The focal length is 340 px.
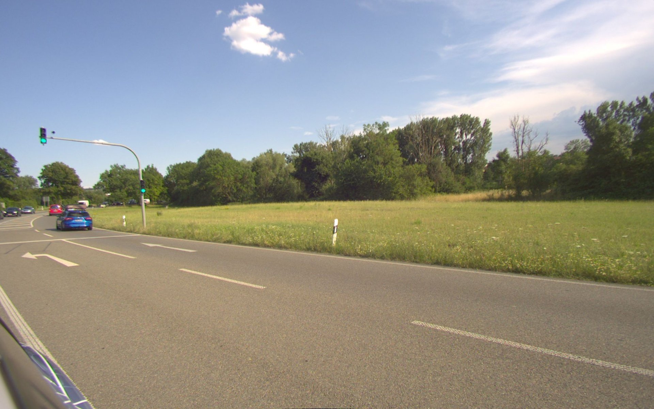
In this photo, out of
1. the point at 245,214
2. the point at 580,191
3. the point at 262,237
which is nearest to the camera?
the point at 262,237

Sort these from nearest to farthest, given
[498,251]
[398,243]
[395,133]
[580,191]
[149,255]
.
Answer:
[498,251] < [398,243] < [149,255] < [580,191] < [395,133]

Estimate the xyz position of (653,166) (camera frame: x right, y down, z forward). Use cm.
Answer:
(3102, -333, 3176)

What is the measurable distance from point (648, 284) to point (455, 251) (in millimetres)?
3437

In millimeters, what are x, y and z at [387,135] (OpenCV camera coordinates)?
(10526, -10728, 55015)

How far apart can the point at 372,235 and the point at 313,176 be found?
6503 centimetres

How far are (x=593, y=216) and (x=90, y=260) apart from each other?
18.8 metres

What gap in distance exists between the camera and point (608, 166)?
3512 cm

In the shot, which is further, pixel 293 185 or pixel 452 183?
pixel 293 185

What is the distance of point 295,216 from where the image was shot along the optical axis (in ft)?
69.1

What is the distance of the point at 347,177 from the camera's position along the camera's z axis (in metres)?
60.3

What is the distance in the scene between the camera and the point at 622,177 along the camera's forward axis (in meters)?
32.8

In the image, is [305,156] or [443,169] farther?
[305,156]

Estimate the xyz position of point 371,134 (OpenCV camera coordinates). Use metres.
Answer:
(8.03, -10.75, 54.75)

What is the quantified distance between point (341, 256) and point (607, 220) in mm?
10551

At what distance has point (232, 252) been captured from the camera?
439 inches

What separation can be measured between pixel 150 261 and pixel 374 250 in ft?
20.2

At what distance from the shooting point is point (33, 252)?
39.3 feet

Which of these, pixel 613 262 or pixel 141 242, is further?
pixel 141 242

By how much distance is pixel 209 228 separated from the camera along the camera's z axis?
57.9 feet

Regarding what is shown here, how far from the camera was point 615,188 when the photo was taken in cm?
3313

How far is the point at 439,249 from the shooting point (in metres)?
8.50

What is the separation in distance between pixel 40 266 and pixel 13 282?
2.31 metres
